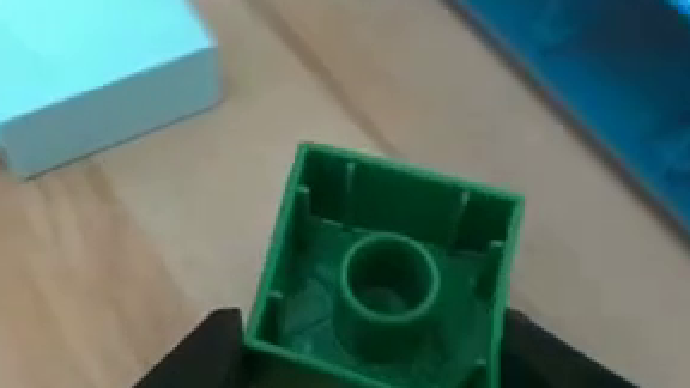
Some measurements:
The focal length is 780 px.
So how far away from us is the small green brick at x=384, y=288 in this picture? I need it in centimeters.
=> The depth is 11.3 centimeters.
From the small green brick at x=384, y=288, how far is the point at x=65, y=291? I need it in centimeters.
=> Around 5.1 centimeters.
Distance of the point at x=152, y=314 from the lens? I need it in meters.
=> The camera is 0.120 meters from the point at x=152, y=314.
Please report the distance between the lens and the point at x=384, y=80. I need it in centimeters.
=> It's roughly 15.2 centimeters from the lens.
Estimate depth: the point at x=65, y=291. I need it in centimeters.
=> Looks like 12.0 centimeters.
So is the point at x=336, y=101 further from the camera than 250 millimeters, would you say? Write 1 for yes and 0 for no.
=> 0
